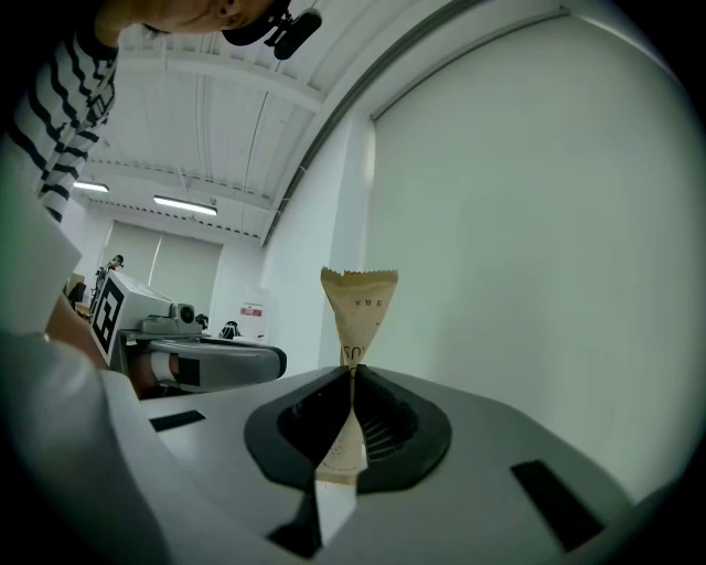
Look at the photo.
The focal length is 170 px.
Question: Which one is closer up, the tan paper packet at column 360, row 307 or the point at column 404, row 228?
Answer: The tan paper packet at column 360, row 307.

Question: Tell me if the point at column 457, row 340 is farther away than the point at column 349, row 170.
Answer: No.

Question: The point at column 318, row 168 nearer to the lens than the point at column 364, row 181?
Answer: No.

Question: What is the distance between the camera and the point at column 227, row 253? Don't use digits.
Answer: Three hundred forty-three centimetres.

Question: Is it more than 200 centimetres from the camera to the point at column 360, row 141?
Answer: No.

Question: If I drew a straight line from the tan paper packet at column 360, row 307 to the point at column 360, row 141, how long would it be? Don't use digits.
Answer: One hundred nine centimetres.

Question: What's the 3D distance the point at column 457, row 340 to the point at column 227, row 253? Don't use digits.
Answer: Four hundred fifty-nine centimetres.

